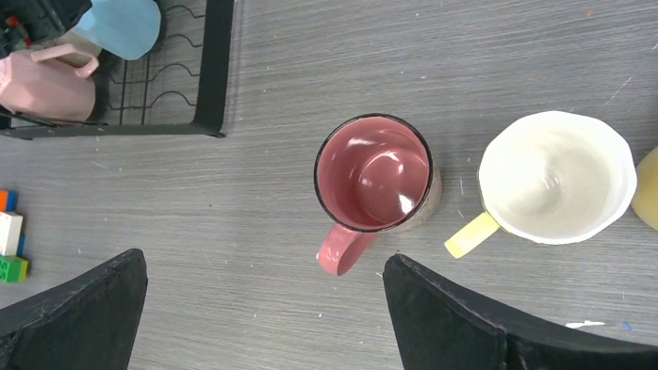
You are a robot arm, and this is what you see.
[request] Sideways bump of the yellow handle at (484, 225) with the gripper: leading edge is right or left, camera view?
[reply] Right.
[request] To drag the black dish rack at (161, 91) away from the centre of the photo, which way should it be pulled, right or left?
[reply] Left.
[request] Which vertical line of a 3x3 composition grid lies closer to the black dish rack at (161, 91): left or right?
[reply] Left.
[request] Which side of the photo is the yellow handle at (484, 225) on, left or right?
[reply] Right.
